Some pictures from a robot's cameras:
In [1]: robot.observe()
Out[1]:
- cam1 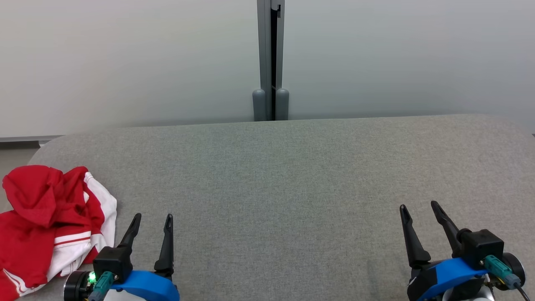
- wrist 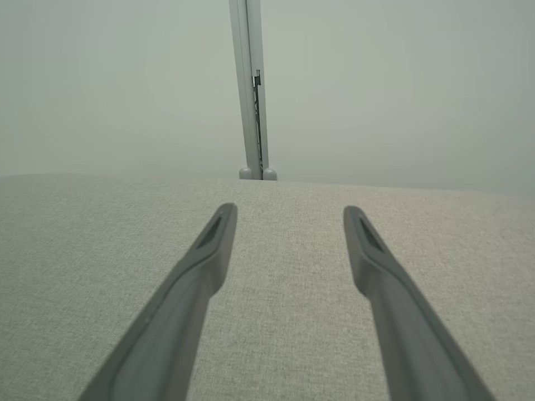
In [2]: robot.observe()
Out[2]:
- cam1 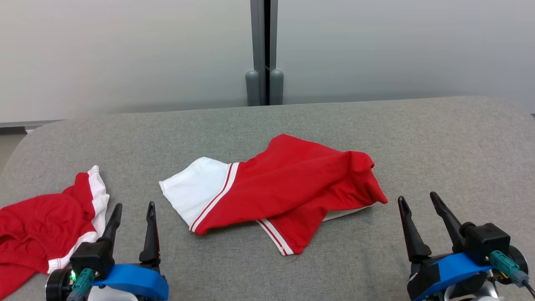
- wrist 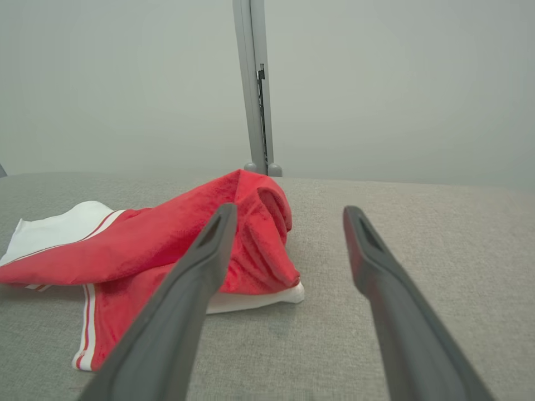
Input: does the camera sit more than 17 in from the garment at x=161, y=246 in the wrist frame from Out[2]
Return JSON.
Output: {"result": false}
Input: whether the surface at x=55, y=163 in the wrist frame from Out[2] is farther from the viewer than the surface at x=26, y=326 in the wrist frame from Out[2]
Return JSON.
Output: {"result": true}
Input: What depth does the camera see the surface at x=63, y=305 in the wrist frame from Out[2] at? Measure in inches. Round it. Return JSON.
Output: {"result_in": 10}
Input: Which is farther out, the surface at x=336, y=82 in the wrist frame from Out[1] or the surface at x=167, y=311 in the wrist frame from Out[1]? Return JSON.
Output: {"result": "surface at x=336, y=82 in the wrist frame from Out[1]"}
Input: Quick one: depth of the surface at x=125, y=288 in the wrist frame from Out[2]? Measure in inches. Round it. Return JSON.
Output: {"result_in": 10}
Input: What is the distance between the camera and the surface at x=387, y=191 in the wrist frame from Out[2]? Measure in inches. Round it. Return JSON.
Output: {"result_in": 16}
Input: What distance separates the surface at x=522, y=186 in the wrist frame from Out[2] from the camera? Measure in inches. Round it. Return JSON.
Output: {"result_in": 24}
